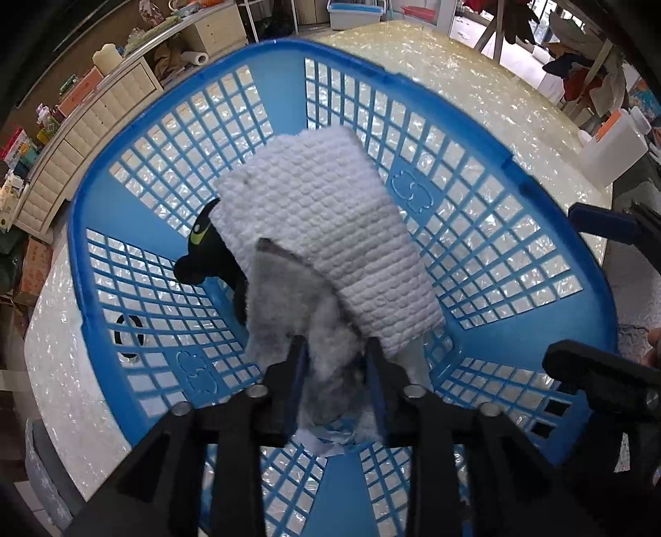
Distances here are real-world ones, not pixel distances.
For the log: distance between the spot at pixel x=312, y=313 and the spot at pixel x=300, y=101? Just about 5.3 inches.
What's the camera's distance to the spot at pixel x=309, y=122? The camera is 5.9 inches from the spot at pixel x=309, y=122.
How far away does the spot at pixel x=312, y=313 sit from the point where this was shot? 4.0 inches.
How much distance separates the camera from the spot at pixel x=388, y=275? It's roughly 4.1 inches from the lens.
